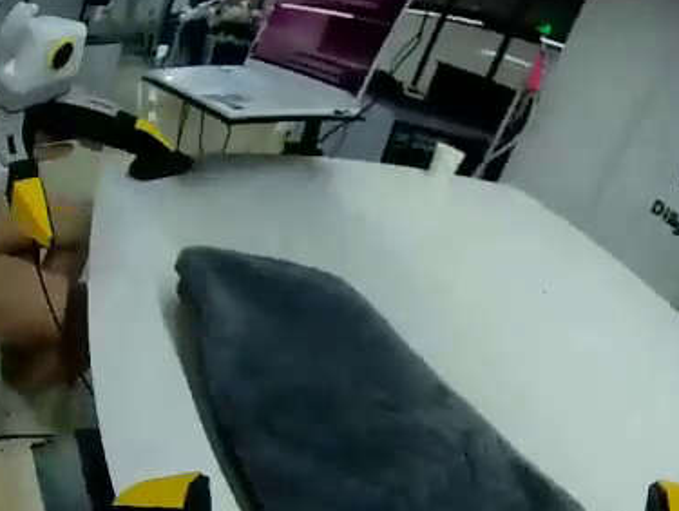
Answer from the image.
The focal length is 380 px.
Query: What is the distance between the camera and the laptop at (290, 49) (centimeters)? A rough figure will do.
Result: 68 centimeters.
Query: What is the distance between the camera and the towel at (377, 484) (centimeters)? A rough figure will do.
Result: 19 centimeters.
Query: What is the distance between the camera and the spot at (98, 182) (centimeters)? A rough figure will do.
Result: 47 centimeters.
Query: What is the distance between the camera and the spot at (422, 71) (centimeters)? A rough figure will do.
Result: 422 centimeters.
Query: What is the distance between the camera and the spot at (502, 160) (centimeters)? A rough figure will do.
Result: 273 centimeters.
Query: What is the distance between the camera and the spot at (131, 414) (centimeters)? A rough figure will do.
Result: 22 centimeters.
